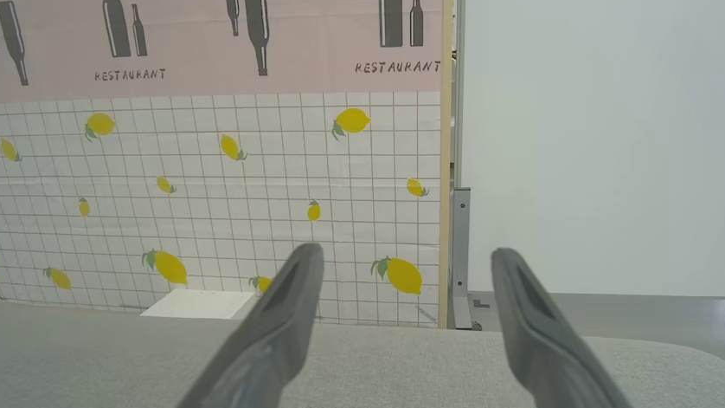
Prompt: Which lies at the greater depth: the point at (321, 112) or the point at (48, 236)?
Response: point at (48, 236)

Prompt: Give the depth of the point at (337, 73) relative to the camera. Report lengths in m. Round it. Digits only.
Response: 0.89

Prompt: How far away from the viewer does the point at (687, 377) sit? Report lengths in m. Round it. Digits only.
Response: 0.38

Prompt: Say the depth of the point at (710, 135). Report lengths in m. Round it. Digits only.
Response: 0.93

